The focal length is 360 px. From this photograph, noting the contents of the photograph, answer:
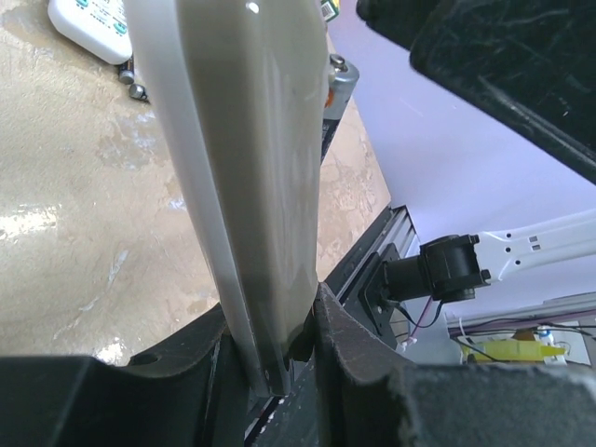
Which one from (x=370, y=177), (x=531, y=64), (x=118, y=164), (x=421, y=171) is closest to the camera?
(x=531, y=64)

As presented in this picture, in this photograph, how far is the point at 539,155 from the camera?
0.682 meters

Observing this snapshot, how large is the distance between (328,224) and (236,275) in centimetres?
40.7

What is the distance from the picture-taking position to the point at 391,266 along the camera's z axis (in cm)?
55.6

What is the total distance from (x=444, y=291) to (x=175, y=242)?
14.57 inches

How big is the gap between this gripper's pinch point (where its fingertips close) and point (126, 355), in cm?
12.1

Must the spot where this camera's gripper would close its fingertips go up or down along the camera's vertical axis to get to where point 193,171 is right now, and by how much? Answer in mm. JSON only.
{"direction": "up", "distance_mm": 33}

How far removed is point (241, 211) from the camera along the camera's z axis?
0.211ft

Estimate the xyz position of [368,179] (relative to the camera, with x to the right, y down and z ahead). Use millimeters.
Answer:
(119, -88, 674)

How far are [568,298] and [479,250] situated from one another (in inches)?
16.87

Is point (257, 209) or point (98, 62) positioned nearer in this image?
point (257, 209)

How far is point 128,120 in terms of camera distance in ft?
0.835

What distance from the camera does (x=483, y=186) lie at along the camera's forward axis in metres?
0.737

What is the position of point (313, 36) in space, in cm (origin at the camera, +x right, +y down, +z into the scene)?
(0.2, -3.2, 6.0)

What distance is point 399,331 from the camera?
1.815 ft

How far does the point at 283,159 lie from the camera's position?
6.4 cm

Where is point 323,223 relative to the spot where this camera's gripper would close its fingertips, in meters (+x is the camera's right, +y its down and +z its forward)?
(0.033, -0.029, 0.319)

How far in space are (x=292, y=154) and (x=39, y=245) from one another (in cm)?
18.1

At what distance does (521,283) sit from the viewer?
76.1 centimetres

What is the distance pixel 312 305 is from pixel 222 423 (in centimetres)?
4.5

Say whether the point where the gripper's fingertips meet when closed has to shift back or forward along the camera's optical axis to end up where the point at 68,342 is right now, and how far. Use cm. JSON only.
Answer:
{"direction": "forward", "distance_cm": 3.5}

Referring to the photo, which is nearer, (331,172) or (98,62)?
(98,62)

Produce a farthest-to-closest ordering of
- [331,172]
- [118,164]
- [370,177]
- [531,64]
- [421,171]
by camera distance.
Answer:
[421,171] → [370,177] → [331,172] → [118,164] → [531,64]

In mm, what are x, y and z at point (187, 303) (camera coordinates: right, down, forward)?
(-81, 54, 254)

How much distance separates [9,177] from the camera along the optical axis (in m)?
0.182

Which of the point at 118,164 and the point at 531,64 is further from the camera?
the point at 118,164

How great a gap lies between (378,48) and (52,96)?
65.4 centimetres
